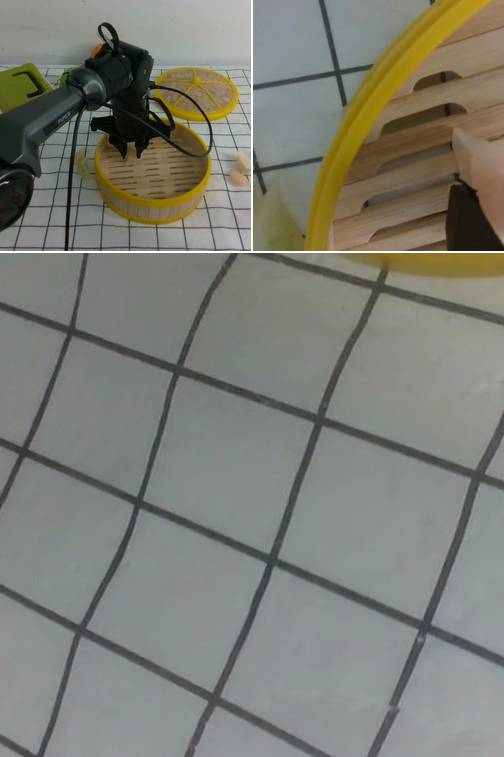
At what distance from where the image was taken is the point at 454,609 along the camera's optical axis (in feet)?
0.867

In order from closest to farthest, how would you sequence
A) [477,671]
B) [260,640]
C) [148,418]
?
[477,671]
[260,640]
[148,418]

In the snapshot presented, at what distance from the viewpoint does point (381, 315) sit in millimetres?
289

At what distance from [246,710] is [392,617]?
0.157 feet

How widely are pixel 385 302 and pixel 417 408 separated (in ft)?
0.104

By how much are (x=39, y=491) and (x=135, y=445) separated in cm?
3.6

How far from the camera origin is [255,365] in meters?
0.307

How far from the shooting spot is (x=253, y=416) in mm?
305

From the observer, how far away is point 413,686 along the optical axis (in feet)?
0.873

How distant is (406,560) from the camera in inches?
10.76

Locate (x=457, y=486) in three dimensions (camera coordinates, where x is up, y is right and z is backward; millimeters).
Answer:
(5, 52, -270)

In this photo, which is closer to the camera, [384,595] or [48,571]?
[384,595]

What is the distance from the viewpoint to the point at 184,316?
0.323m

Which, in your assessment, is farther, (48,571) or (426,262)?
(48,571)

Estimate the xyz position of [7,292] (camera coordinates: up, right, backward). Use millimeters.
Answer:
(69, -78, -362)

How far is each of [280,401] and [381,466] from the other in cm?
3.7

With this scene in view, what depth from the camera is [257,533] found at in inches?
11.71

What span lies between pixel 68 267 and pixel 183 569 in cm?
10.9

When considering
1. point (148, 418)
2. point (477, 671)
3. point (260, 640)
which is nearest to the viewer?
point (477, 671)

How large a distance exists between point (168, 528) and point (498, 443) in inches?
3.92

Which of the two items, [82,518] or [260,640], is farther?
[82,518]

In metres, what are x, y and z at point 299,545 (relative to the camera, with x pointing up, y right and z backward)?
(-0.011, 0.013, -0.290)

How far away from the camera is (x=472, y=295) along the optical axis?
0.911ft
